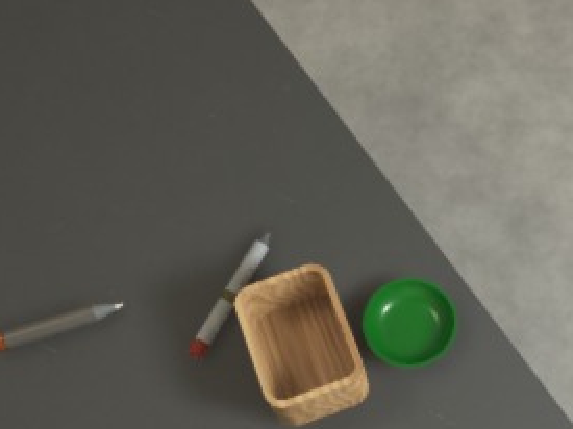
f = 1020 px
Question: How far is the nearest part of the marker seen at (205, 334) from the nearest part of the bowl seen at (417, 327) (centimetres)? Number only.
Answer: 10.8

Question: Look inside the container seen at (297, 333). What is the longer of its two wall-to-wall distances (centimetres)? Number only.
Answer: 9.7

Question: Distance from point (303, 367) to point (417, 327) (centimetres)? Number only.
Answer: 10.3

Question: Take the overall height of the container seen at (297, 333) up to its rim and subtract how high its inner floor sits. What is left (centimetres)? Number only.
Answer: 5.9

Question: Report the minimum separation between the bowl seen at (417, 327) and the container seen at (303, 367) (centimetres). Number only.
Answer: 1.0

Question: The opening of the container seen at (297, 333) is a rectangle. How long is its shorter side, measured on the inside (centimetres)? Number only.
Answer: 7.0

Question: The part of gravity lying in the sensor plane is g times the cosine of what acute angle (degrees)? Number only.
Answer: 63

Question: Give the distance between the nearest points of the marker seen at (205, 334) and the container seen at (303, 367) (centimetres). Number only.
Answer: 1.9

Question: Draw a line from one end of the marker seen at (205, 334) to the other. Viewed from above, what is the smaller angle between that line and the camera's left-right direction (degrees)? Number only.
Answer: 60

